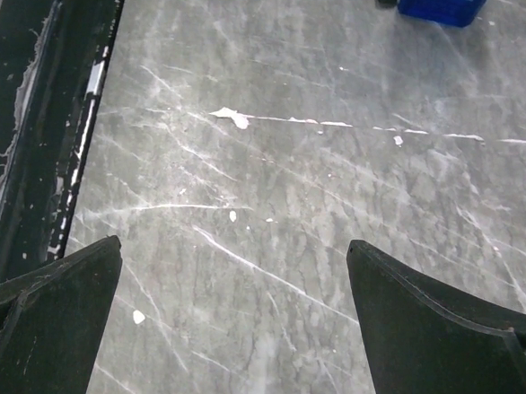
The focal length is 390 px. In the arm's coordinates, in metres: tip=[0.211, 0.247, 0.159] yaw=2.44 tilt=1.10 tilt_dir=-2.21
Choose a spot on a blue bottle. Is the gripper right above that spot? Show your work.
Blue bottle: at (428, 6)
Spot straight below the gripper: (262, 269)
Error right in the image ≈ 0.137 m
Error up in the image ≈ 0.206 m
Image right, in the arm's axes = (cos(yaw), sin(yaw)) = (cos(2.44), sin(2.44)) = (-0.764, 0.645)
Image up, in the arm's axes = (-sin(yaw), cos(yaw)) = (-0.645, -0.764)
Move = error right * image right + error up * image up = 0.137 * (-0.764, 0.645) + 0.206 * (-0.645, -0.764) = (-0.238, -0.069) m
Goal = tip + move = (0.211, 0.247) + (-0.238, -0.069) = (-0.027, 0.178) m
Length of the move = sqrt((-0.238)^2 + (-0.069)^2) = 0.248 m
Lined up (within 0.02 m)? 0.248 >= 0.02, so no
